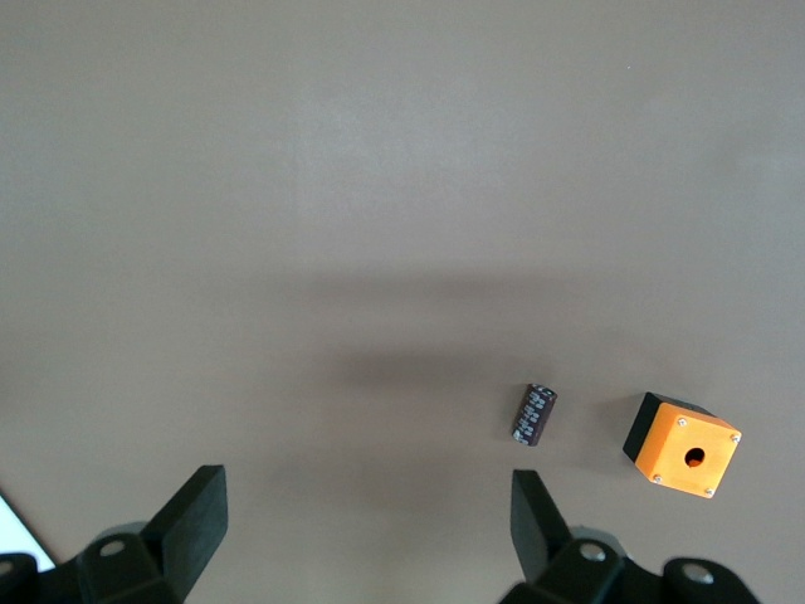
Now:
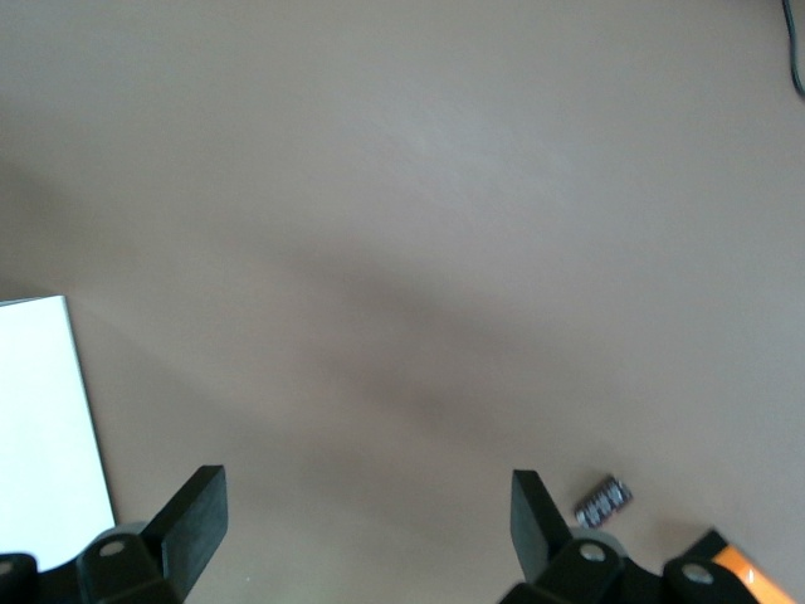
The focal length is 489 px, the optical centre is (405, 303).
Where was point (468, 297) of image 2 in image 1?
[320, 277]
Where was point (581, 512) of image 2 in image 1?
[517, 431]
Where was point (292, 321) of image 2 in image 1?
[174, 368]
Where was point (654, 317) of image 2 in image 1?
[498, 221]
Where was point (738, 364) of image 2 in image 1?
[595, 231]
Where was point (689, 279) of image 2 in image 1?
[513, 173]
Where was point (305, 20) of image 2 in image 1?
[52, 88]
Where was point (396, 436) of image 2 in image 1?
[318, 432]
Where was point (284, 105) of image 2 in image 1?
[72, 173]
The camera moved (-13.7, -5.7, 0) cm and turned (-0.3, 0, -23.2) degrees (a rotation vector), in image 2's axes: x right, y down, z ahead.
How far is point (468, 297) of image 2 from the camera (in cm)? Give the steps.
In image 1: (320, 277)
Lens distortion: small
With the camera's turn undone = (320, 277) rotated by (0.3, 0, 23.2) degrees = (338, 243)
Parallax in x = 338 - 468 = -130 px
Pixels from centre = 338 - 405 = -67 px
Depth = (focal length * move right - pixels from centre * move ahead) / parallax = (489 * (-13.7) - (-67) * 0) / (-130) = (-6699.3 - 0) / (-130) = -6699.3 / (-130) = 51.5 cm
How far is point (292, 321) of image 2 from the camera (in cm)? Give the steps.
In image 1: (174, 368)
Lens distortion: small
With the camera's turn undone = (174, 368) rotated by (0.3, 0, 23.2) degrees = (168, 269)
Parallax in x = 168 - 292 = -124 px
Pixels from centre = 168 - 405 = -237 px
Depth = (focal length * move right - pixels from centre * move ahead) / parallax = (489 * (-13.7) - (-237) * 0) / (-124) = (-6699.3 - 0) / (-124) = -6699.3 / (-124) = 54.0 cm
